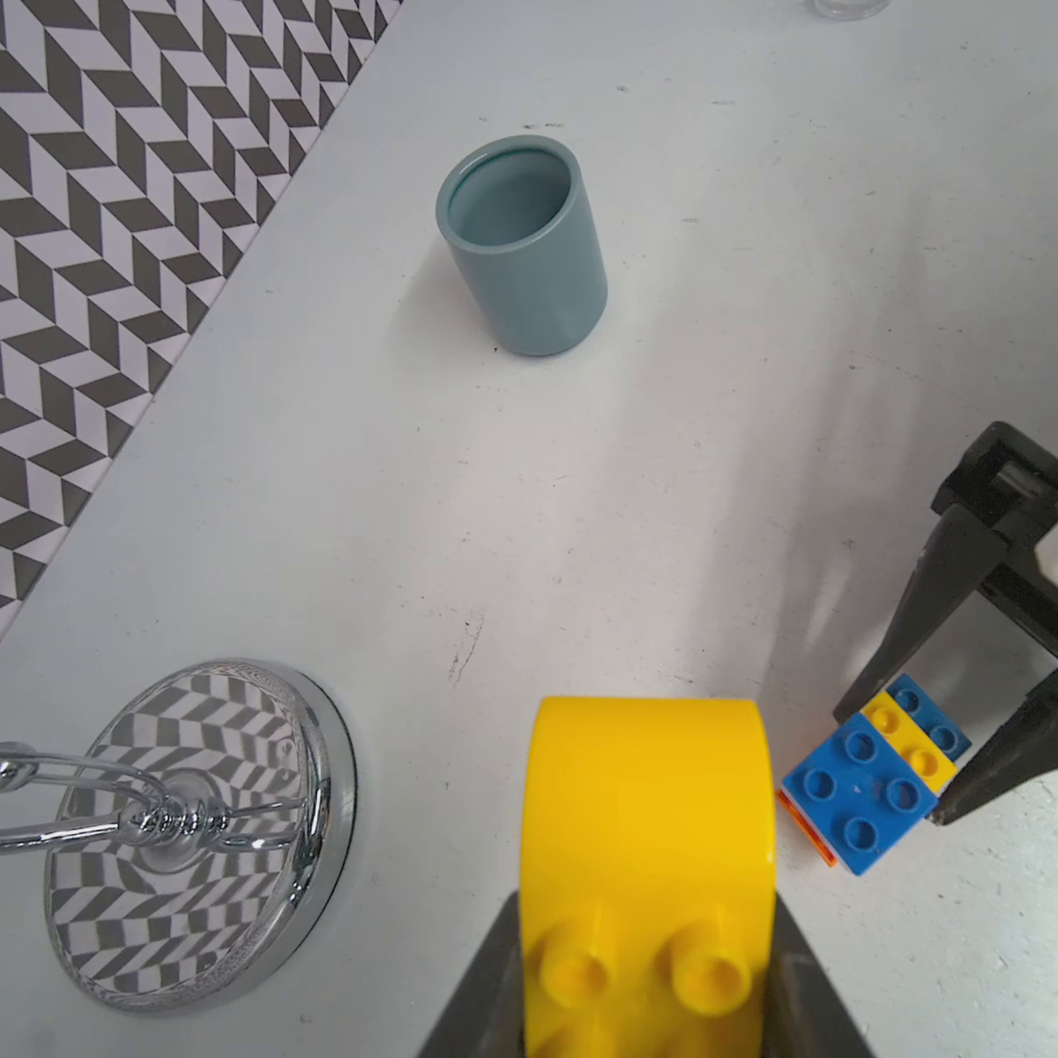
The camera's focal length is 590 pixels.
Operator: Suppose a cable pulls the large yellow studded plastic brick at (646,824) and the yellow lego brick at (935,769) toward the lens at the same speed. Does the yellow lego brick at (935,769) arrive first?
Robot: No
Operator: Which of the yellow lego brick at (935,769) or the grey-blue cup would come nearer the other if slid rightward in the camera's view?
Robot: The grey-blue cup
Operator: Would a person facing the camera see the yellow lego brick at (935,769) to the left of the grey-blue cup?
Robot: Yes
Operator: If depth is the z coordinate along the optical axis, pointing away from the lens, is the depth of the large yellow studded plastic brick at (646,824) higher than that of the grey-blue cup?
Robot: No
